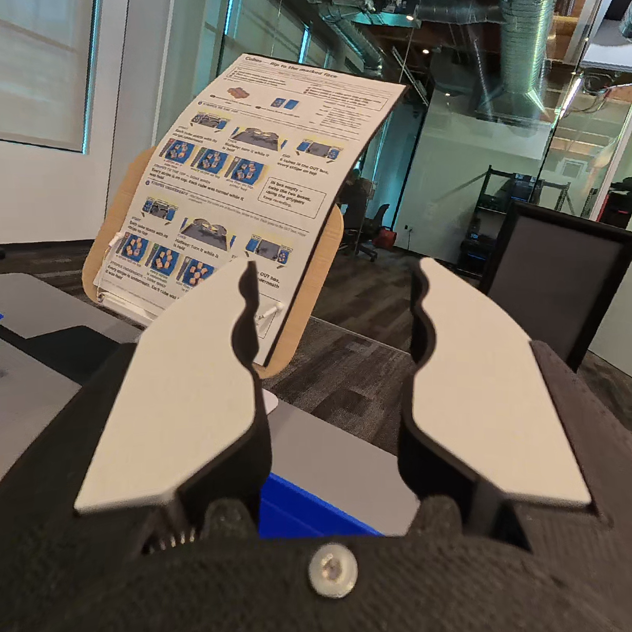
<question>closer to camera: point (207, 178) or point (169, 107)?</question>
<answer>point (207, 178)</answer>
<question>closer to camera: point (591, 479) or the instruction sheet near (251, 184)?</question>
<answer>point (591, 479)</answer>
<question>closer to camera: point (82, 223) or point (109, 549)?</question>
<answer>point (109, 549)</answer>
